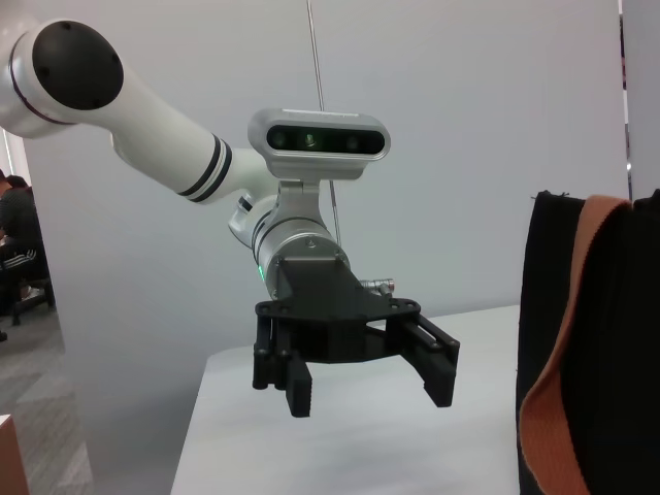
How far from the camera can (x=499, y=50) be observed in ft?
2.771

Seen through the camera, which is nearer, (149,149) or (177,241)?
(149,149)

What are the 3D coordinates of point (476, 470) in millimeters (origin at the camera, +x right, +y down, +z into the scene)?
(118, 187, 530)

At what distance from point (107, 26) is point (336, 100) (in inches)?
11.91

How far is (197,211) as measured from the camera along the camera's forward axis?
85.2cm

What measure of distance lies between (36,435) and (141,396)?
1.352 m

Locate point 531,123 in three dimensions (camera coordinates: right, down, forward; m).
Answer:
(0.268, -0.174, 0.866)

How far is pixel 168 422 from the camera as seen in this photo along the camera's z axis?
90.0 centimetres

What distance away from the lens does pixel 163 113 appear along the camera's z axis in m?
0.481

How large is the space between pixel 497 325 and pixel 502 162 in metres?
0.226

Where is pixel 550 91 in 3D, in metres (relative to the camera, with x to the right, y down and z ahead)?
(0.291, -0.216, 0.861)

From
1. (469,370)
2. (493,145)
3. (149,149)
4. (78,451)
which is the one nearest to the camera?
(149,149)

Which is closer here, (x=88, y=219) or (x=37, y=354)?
(x=88, y=219)

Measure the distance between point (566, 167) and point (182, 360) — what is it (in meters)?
0.605

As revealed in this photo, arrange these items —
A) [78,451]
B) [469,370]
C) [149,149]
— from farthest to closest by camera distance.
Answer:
[78,451] > [469,370] > [149,149]

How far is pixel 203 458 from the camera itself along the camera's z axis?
1.976ft

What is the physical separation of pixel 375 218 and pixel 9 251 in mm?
3210

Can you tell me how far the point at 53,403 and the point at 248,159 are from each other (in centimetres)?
204.1

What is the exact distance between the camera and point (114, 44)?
79.9 cm

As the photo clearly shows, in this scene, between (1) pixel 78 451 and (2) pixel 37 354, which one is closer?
(1) pixel 78 451

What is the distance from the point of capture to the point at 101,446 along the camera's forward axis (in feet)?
2.947

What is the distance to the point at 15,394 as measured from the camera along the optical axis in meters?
2.371

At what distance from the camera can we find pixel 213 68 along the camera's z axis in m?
0.814
